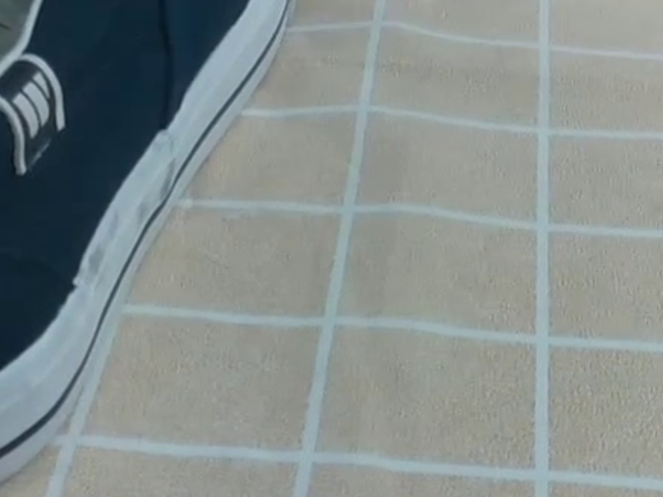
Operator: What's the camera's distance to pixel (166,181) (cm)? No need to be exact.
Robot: 32 cm or so.
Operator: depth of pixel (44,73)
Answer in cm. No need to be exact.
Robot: Approximately 27 cm.
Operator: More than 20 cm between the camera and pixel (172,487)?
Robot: yep
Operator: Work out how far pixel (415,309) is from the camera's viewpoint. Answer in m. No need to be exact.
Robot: It's 0.31 m away.
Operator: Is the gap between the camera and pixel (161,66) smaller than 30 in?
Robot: yep
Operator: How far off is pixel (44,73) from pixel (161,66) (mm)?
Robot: About 53 mm, straight-line.
